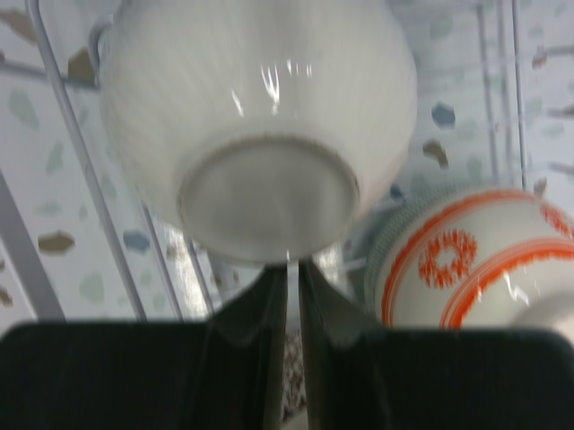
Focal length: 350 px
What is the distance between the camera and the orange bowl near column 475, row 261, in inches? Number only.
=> 5.8
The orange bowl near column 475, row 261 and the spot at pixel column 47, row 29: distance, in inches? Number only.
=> 9.3
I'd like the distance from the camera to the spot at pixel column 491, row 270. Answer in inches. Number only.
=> 5.6
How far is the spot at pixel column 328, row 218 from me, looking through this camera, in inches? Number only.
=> 4.2
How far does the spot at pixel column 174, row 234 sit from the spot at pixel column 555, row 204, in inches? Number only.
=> 9.6
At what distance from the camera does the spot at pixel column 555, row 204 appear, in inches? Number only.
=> 9.0
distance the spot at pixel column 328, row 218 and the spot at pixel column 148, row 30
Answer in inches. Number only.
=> 2.8
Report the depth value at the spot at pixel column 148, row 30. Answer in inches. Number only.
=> 3.5
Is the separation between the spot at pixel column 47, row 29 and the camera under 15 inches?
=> Yes.
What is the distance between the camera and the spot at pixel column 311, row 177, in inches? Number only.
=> 3.8
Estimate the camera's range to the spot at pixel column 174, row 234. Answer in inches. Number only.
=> 8.2
